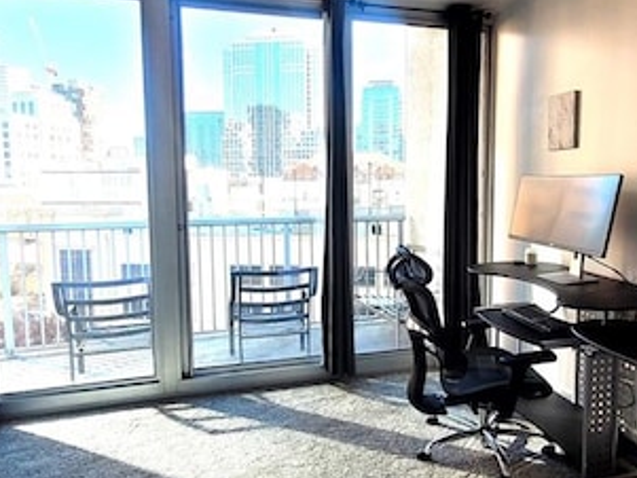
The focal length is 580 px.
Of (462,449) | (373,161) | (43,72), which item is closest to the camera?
(462,449)

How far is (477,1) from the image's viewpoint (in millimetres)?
3594

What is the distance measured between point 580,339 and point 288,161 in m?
2.09

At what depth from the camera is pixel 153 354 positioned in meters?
3.55

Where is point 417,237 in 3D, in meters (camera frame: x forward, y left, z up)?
(4.12, -0.72, 0.01)

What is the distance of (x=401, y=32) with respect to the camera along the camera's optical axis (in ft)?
12.4

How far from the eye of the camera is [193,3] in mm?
3361

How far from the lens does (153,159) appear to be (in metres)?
3.38

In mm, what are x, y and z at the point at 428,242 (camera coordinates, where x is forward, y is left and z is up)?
(4061, -784, -21)

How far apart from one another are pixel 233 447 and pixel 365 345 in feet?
4.59

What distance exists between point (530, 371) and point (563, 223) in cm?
74

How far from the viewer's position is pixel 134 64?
3.34m

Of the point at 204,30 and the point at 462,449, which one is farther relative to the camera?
the point at 204,30

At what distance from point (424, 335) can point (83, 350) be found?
2359mm

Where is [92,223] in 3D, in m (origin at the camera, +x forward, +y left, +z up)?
(3.82, 1.42, 0.10)

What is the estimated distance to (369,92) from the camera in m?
3.76

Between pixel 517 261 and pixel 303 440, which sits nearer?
pixel 303 440

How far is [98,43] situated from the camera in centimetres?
332

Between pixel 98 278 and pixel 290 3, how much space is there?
7.09 ft

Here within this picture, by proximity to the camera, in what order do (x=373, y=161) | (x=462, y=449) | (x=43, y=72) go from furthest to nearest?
(x=373, y=161), (x=43, y=72), (x=462, y=449)

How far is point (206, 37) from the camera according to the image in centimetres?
346

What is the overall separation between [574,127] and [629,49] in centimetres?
51

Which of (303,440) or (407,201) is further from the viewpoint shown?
(407,201)
